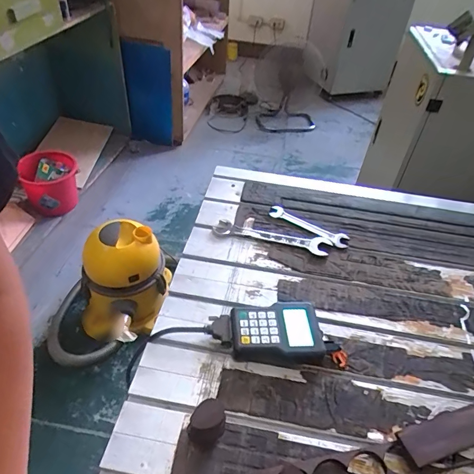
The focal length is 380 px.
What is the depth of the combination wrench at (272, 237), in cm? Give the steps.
Edge pixels: (212, 228), (326, 252)
True size across the view: about 25.7 cm
Apparent size = sqrt((326 - 212)^2 + (252 - 228)^2) = 116 px
Distance from the camera = focal length * true size / apparent size = 380 * 25.7 / 116 = 84.2 cm
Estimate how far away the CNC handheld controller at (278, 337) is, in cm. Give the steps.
Edge pixels: (231, 334), (322, 334)
True size across the view: about 15.3 cm
Apparent size = 322 - 231 = 91 px
Distance from the camera = focal length * true size / apparent size = 380 * 15.3 / 91 = 63.9 cm
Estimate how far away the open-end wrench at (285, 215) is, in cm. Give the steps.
Edge pixels: (269, 210), (347, 243)
True size across the view: about 19.5 cm
Apparent size = sqrt((347 - 269)^2 + (243 - 210)^2) = 85 px
Distance from the camera = focal length * true size / apparent size = 380 * 19.5 / 85 = 87.2 cm
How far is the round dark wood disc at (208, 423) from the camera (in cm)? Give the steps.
Edge pixels: (207, 398), (207, 449)
True size across the view: about 6.8 cm
Apparent size = 449 - 398 = 51 px
Distance from the camera = focal length * true size / apparent size = 380 * 6.8 / 51 = 50.7 cm
